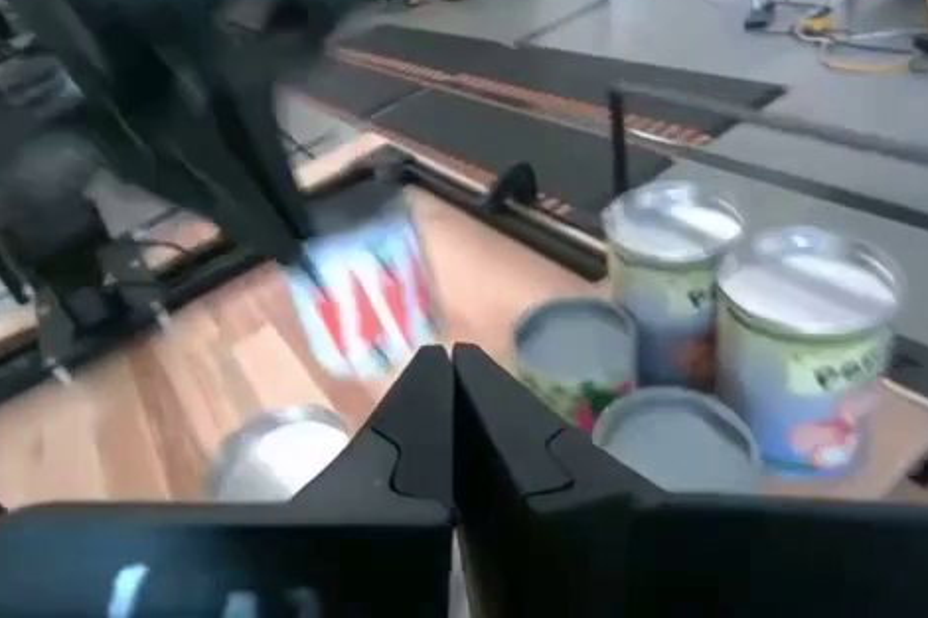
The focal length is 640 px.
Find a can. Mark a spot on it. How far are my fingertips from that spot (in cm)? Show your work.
Where the fingertips would meet: pixel (439, 377), depth ≈ 10.9 cm
Can: pixel (808, 281), depth ≈ 27.0 cm
Forward = object depth - fingertip depth = 27.0 - 10.9 = 16.1 cm
Right of the fingertips ≈ 17.3 cm
Down from the fingertips ≈ -1.3 cm
Straight-line distance = √(forward² + right² + down²) = √(16.1² + 17.3² + (-1.3)²) = 23.7 cm
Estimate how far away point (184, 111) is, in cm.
23.1
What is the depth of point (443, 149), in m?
2.93
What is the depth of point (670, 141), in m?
2.44
